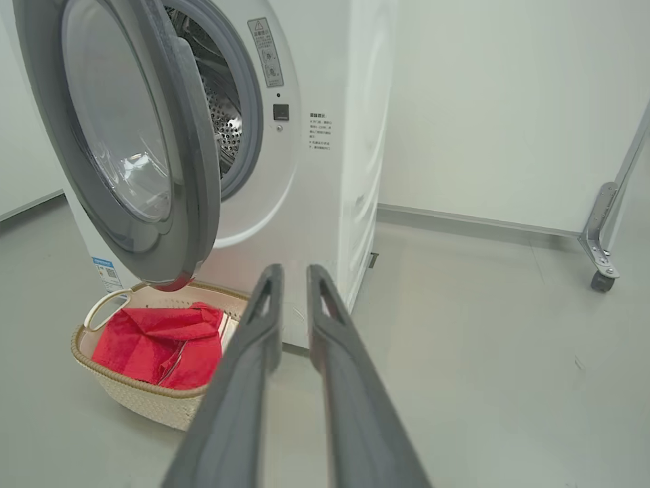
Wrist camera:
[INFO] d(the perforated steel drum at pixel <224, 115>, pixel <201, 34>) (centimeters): 10.5
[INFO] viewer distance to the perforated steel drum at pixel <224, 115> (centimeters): 49.6
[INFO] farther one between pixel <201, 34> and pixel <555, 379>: pixel <555, 379>
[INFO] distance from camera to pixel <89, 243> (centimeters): 69.2
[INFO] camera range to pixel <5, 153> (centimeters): 103.8
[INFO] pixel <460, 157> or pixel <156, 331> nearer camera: pixel <156, 331>
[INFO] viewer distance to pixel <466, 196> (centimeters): 105.5
